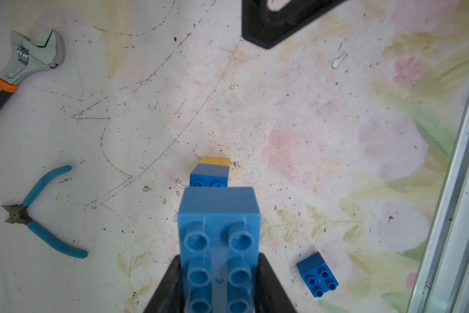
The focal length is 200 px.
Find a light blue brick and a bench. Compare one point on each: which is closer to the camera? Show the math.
Light blue brick: pixel (217, 227), depth ≈ 7.4 cm
Bench: pixel (308, 118), depth ≈ 22.3 cm
Comparison: 7.4 < 22.3
Closer to the camera: light blue brick
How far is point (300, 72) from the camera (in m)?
0.22
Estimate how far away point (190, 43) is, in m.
0.22
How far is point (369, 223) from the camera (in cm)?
23.3
